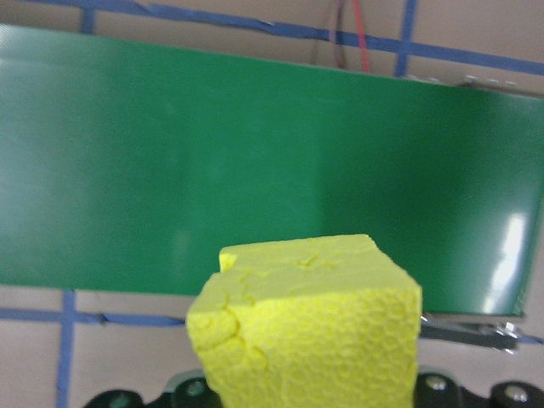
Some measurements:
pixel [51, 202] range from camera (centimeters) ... 23.1
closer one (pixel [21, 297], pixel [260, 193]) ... pixel [260, 193]
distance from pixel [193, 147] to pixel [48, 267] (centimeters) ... 11.2
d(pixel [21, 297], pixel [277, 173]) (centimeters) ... 22.7
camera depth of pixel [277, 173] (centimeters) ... 24.5
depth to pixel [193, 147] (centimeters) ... 23.7
